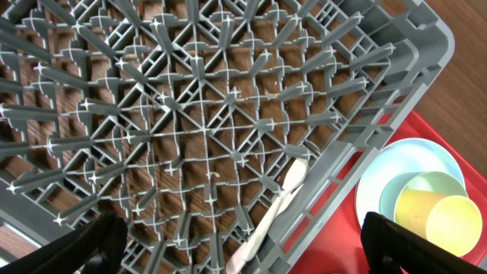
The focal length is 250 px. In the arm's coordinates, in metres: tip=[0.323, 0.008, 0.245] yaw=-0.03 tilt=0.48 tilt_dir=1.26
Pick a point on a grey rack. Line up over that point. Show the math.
Grey rack: at (399, 48)
Where the gripper would land: (218, 162)
Gap right in the picture ≈ 0.245 m
Gap up in the picture ≈ 0.158 m
Picture right, in the arm's axes = (cos(yaw), sin(yaw)) = (cos(-0.03), sin(-0.03)) = (1.000, -0.030)
Picture up, in the arm's axes = (-sin(yaw), cos(yaw)) = (0.030, 1.000)
Move = gap right × picture right + gap up × picture up = 0.245 × (1.000, -0.030) + 0.158 × (0.030, 1.000) = (0.250, 0.151) m
Goal = tip + move = (0.323, 0.008) + (0.250, 0.151) = (0.573, 0.159) m
Length of the move = √(0.250² + 0.151²) = 0.292 m
Already lined up (within 0.02 m)? 0.292 ≥ 0.02, so no
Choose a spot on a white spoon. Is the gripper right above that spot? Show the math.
White spoon: at (244, 254)
Where the gripper would land: (218, 162)
Gap right in the picture ≈ 0.032 m
Gap up in the picture ≈ -0.116 m
Picture right, in the arm's axes = (cos(yaw), sin(yaw)) = (cos(-0.03), sin(-0.03)) = (1.000, -0.030)
Picture up, in the arm's axes = (-sin(yaw), cos(yaw)) = (0.030, 1.000)
Move = gap right × picture right + gap up × picture up = 0.032 × (1.000, -0.030) + (-0.116) × (0.030, 1.000) = (0.029, -0.117) m
Goal = tip + move = (0.323, 0.008) + (0.029, -0.117) = (0.352, -0.109) m
Length of the move = √(0.029² + (-0.117)²) = 0.121 m
Lined up (within 0.02 m)? 0.121 ≥ 0.02, so no
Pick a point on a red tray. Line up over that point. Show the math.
Red tray: at (333, 255)
Where the gripper would land: (218, 162)
Gap right in the picture ≈ 0.175 m
Gap up in the picture ≈ -0.145 m
Picture right, in the arm's axes = (cos(yaw), sin(yaw)) = (cos(-0.03), sin(-0.03)) = (1.000, -0.030)
Picture up, in the arm's axes = (-sin(yaw), cos(yaw)) = (0.030, 1.000)
Move = gap right × picture right + gap up × picture up = 0.175 × (1.000, -0.030) + (-0.145) × (0.030, 1.000) = (0.171, -0.150) m
Goal = tip + move = (0.323, 0.008) + (0.171, -0.150) = (0.494, -0.142) m
Length of the move = √(0.171² + (-0.150)²) = 0.227 m
Already lined up (within 0.02 m)? 0.227 ≥ 0.02, so no
